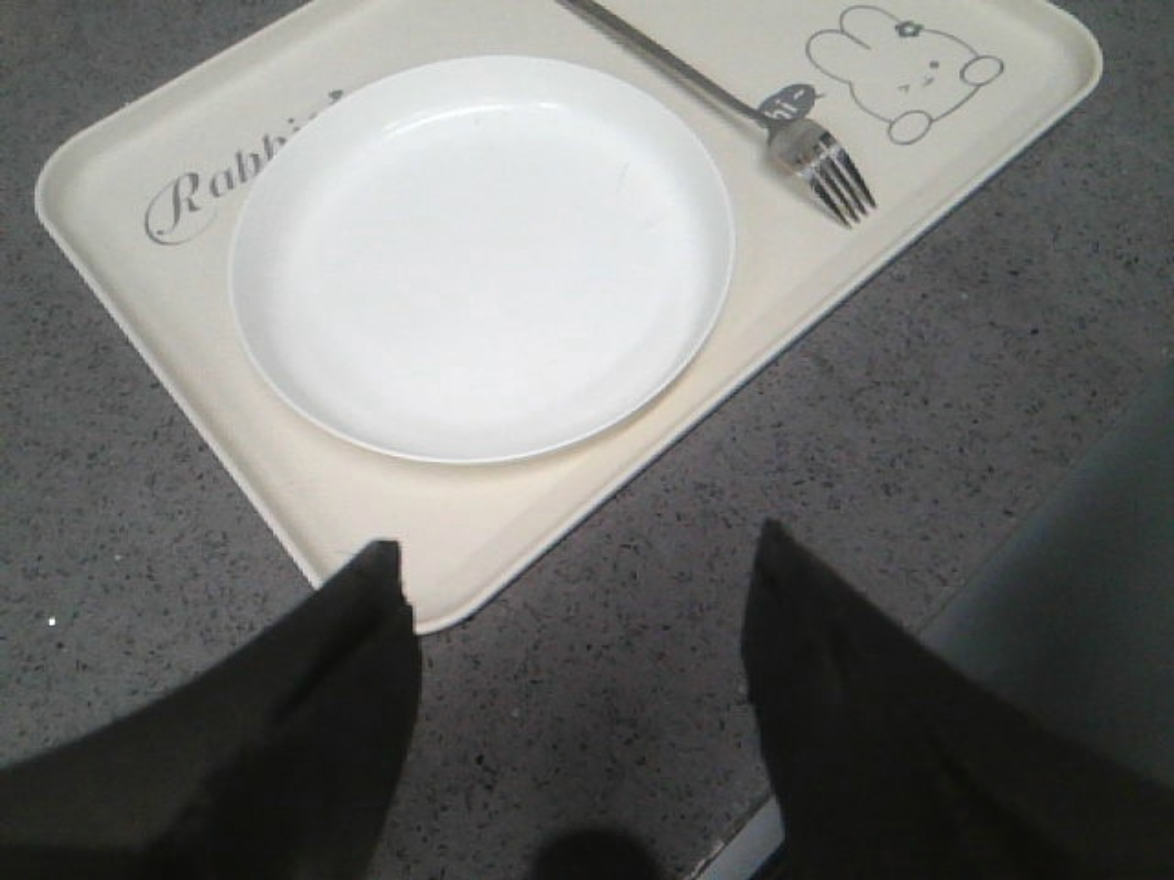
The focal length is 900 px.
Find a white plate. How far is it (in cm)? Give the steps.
Location: (483, 257)
Edges: (232, 259), (730, 259)
Span in the image = 730 − 232 = 498 px
Physical span ≈ 18.2 cm
Depth = focal length × physical span ÷ span in the image = 900 × 18.2 ÷ 498 = 32.9 cm
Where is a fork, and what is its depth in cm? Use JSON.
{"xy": [800, 145], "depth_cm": 34.7}
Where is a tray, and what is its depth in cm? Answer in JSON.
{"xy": [140, 200], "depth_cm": 37.0}
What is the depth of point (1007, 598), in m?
0.279
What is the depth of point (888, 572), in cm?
28.4
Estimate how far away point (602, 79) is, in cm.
36.6
